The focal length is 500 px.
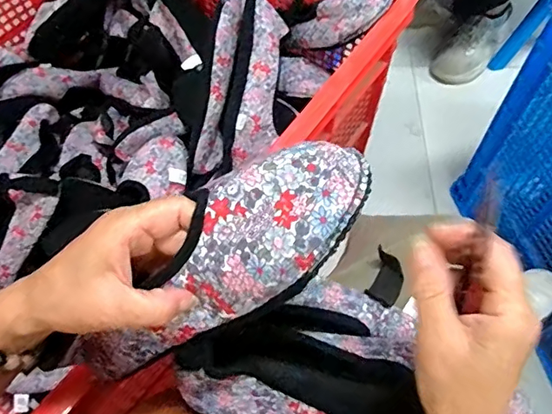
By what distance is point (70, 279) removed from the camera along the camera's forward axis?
0.953 feet

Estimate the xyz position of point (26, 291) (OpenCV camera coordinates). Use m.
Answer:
(-0.144, 0.049, 0.298)

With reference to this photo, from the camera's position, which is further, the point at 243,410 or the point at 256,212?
the point at 243,410

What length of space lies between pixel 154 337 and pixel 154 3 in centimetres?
77.3

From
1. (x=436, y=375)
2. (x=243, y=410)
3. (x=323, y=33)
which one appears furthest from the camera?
(x=323, y=33)

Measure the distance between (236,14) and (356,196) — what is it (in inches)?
20.01

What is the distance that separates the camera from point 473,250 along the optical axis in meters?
0.265

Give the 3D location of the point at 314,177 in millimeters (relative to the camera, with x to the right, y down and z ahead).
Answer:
(22, -17, 289)

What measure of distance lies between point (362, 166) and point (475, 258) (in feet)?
0.265

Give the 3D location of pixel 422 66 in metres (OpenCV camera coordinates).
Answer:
(0.388, -0.373, 1.316)

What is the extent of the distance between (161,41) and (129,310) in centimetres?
71.4

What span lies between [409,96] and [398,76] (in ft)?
0.226

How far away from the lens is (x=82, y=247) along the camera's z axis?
294 mm

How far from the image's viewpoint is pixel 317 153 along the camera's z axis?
300mm

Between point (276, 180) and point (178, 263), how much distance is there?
0.255 feet

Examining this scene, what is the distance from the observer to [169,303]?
300 mm

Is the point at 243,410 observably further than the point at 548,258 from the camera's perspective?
No

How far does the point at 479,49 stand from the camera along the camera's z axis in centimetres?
130.5

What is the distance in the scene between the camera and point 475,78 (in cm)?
130.7

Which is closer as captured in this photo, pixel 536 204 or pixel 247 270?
pixel 247 270

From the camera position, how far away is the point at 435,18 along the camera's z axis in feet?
4.229

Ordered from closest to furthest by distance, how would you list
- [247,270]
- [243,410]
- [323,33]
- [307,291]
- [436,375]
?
[436,375] < [247,270] < [243,410] < [307,291] < [323,33]

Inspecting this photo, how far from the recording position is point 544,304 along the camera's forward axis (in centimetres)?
81.1
